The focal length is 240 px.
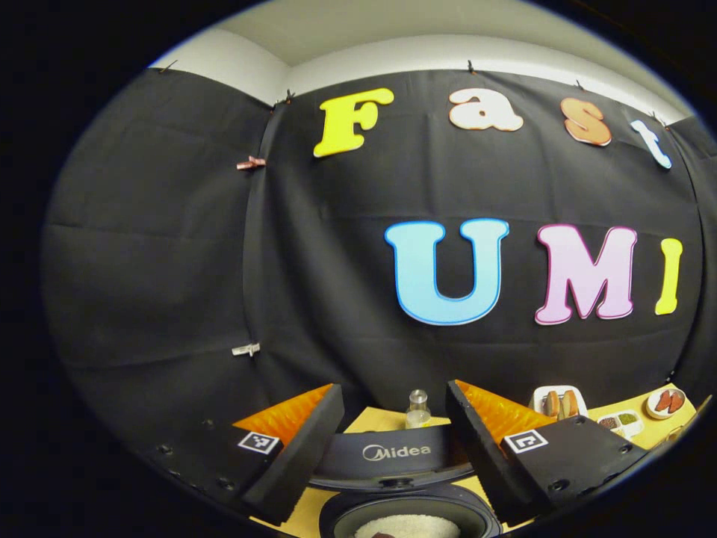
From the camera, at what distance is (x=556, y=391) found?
321 mm

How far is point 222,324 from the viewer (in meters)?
0.644

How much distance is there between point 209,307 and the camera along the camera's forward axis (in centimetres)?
61.1

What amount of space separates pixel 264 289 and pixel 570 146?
3.637 feet

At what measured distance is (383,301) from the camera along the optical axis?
622mm

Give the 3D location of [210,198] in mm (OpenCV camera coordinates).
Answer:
(-478, -249, 619)

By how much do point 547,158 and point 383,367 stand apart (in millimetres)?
828

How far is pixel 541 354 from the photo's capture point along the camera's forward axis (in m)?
0.439

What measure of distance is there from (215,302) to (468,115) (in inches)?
40.17

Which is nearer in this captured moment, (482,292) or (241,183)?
(482,292)

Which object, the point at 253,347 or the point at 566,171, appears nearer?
the point at 566,171

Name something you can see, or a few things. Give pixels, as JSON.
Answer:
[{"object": "rice cooker", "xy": [406, 515]}]

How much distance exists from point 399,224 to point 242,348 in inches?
25.84

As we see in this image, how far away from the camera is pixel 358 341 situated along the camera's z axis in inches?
24.75

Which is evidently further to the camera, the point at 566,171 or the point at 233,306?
the point at 233,306

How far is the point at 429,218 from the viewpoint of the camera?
1.925 feet

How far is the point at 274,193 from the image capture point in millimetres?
768

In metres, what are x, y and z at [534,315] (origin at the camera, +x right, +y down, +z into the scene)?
(0.429, 0.132, 0.461)
